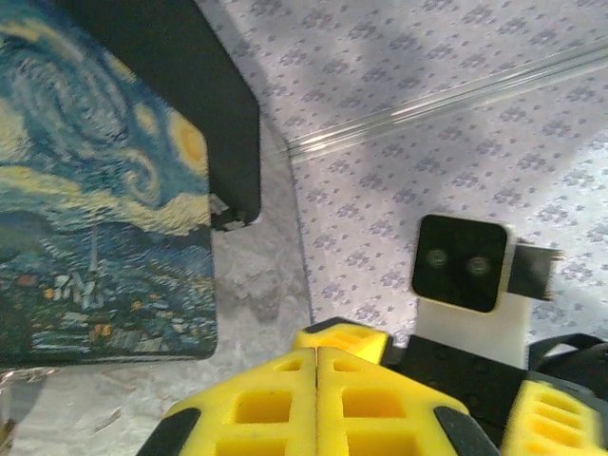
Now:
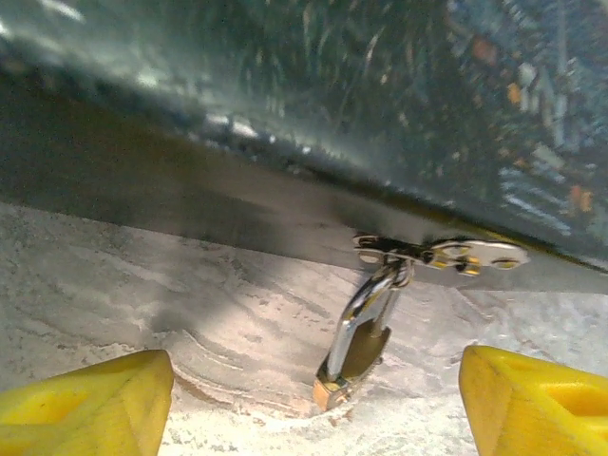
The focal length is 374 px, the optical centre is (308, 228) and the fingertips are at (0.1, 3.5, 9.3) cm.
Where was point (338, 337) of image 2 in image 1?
out of view
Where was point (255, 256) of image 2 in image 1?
out of view
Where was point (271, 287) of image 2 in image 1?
out of view
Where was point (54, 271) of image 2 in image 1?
out of view
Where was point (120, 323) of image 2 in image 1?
out of view
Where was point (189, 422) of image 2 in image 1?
out of view
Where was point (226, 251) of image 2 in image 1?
out of view
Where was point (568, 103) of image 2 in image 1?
[96, 284]
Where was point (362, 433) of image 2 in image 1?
out of view
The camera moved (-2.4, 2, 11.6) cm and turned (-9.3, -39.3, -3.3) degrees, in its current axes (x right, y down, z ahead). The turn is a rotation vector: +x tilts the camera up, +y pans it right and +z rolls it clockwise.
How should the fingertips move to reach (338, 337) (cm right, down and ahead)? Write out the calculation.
Same point in image 1: out of view, so can't triangulate
Depth ≈ 9.2 cm
Right of the camera = (x - centre x) * depth / focal length = (338 - 308) * 9.2 / 374 = 0.7 cm
Down from the camera = (y - centre y) * depth / focal length = (337 - 228) * 9.2 / 374 = 2.7 cm
Offset = (right, down, depth) - fingertips = (0.7, 2.7, 9.2) - (0.1, 3.5, 9.3) = (0.6, -0.8, -0.1) cm
Between the fingers? yes
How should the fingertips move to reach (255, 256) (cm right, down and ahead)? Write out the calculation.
Same point in image 1: out of view, so can't triangulate
Depth ≈ 12.9 cm
Right of the camera = (x - centre x) * depth / focal length = (255 - 308) * 12.9 / 374 = -1.8 cm
Down from the camera = (y - centre y) * depth / focal length = (256 - 228) * 12.9 / 374 = 1.0 cm
Offset = (right, down, depth) - fingertips = (-1.8, 1.0, 12.9) - (0.1, 3.5, 9.3) = (-1.9, -2.5, 3.6) cm
Between the fingers? no
